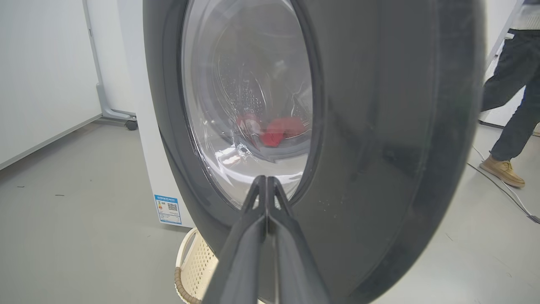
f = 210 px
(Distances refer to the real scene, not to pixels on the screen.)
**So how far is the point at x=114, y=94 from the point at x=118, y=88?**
Roughly 2.1 inches.

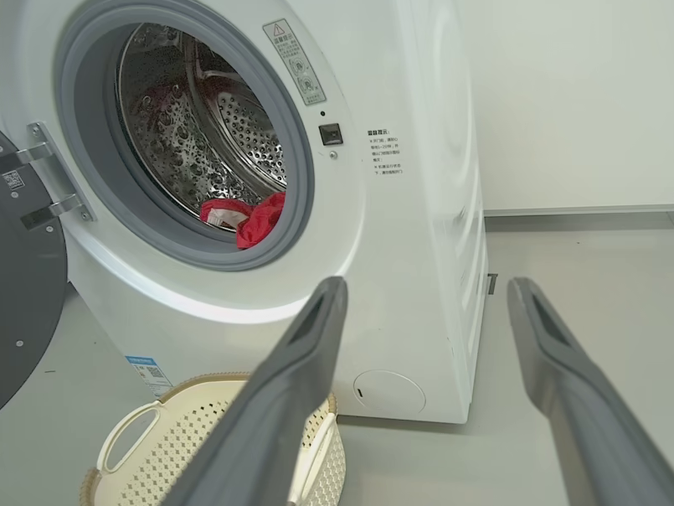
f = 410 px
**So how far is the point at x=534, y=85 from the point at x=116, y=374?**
Roughly 44.2 inches.

